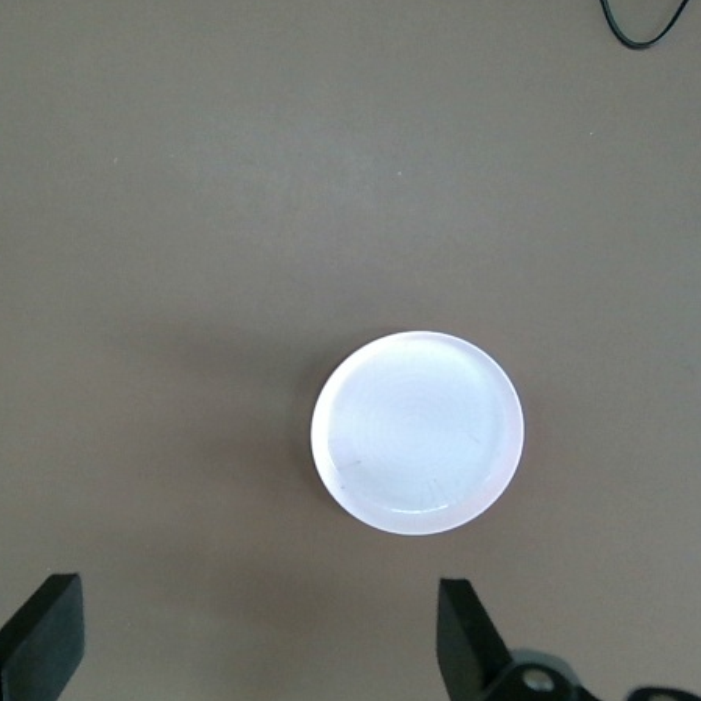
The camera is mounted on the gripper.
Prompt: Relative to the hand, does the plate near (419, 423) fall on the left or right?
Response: right

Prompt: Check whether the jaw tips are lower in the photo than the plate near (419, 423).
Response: yes

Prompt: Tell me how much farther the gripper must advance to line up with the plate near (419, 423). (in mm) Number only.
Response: 374

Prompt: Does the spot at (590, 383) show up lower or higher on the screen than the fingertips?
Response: higher

